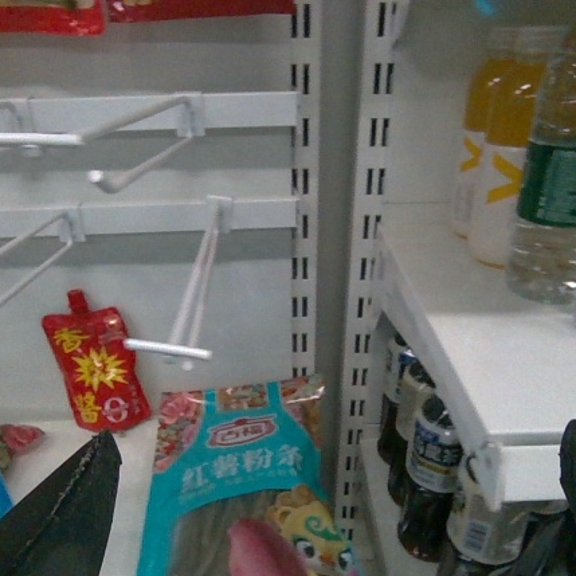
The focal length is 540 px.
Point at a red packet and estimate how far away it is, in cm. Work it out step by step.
Location: (94, 369)
Edge pixels: (71, 290), (121, 431)
Size in the image = √((121 − 71)² + (431 − 290)²) = 150 px
Actual size ≈ 17.8 cm
Distance = focal length × actual size ÷ size in the image = 540 × 17.8 ÷ 150 = 64.1 cm
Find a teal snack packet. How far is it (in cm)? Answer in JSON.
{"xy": [235, 537], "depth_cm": 45.5}
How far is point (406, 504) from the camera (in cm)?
54.3
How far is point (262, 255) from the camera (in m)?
0.59
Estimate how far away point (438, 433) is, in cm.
46.8
